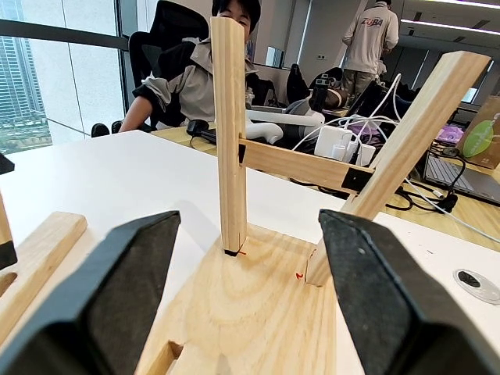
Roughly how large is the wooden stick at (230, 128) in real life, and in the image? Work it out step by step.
Physical size ~ 20.8 cm
Edges: (227, 18), (234, 253)
Size in pixels = sqrt((234 - 227)**2 + (253 - 18)**2) = 235 px
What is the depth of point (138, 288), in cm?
7.1
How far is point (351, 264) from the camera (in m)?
0.07
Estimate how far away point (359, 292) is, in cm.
7.1
